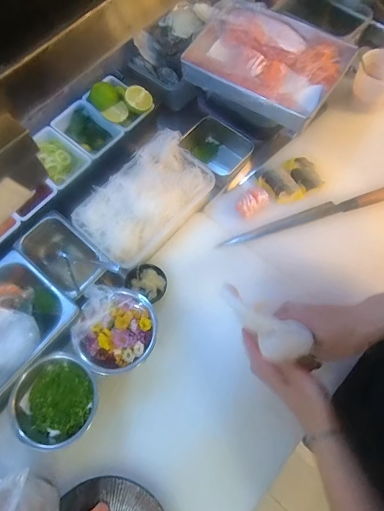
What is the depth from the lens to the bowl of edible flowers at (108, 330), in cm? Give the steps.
Opposite edges: (107, 286), (107, 375)
True size across the view ≈ 15.1 cm
Size in the image = 375 − 286 = 89 px
Focal length ≈ 360 px
Distance = focal length × true size / size in the image = 360 × 15.1 / 89 = 61.1 cm
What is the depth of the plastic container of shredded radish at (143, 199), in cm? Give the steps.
Opposite edges: (97, 249), (192, 156)
True size across the view ≈ 25.2 cm
Size in the image = √((192 − 97)² + (249 − 156)²) = 133 px
Distance = focal length × true size / size in the image = 360 × 25.2 / 133 = 68.2 cm
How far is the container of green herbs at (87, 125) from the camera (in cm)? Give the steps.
Opposite edges: (64, 110), (111, 146)
True size across the view ≈ 12.4 cm
Size in the image = √((111 − 64)² + (146 − 110)²) = 59 px
Distance = focal length × true size / size in the image = 360 × 12.4 / 59 = 75.7 cm
